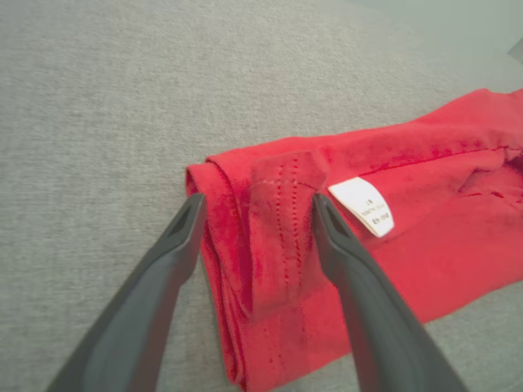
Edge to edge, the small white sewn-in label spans 31 mm.
